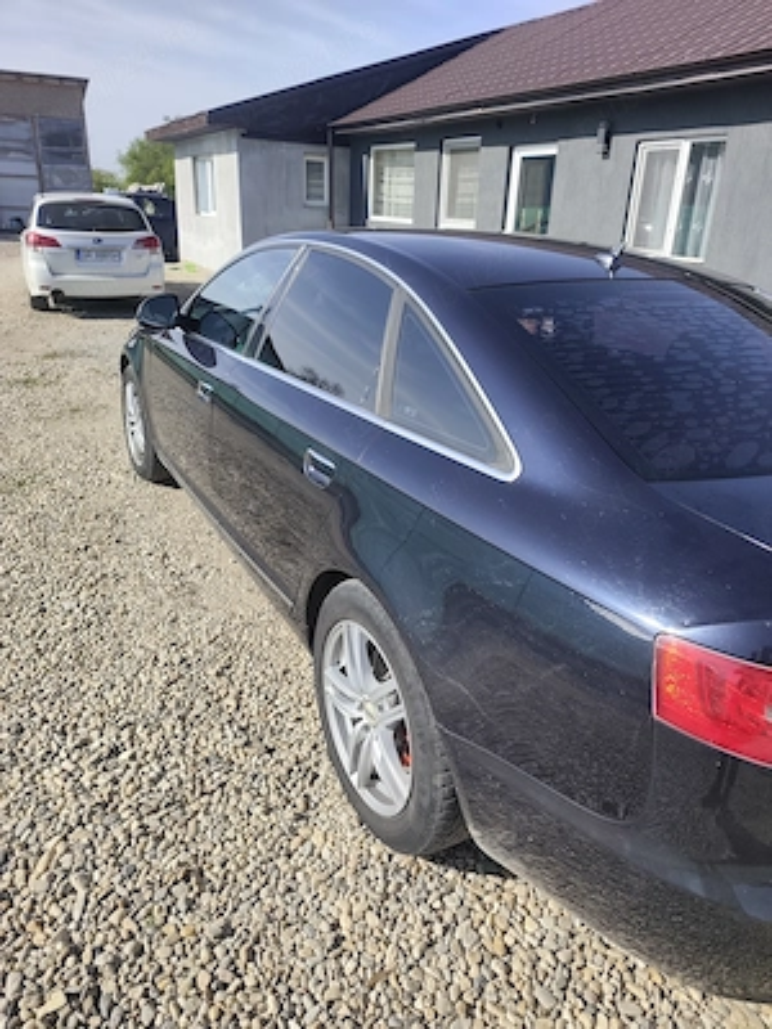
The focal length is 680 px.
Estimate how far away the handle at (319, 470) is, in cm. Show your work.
Opposite edges: (302, 459), (333, 479)
Physical span ≈ 9.2 cm
Span in pixels = √((333 − 302)² + (479 − 459)²) = 37 px
Depth = focal length × physical span ÷ span in pixels = 680 × 9.2 ÷ 37 = 169.1 cm
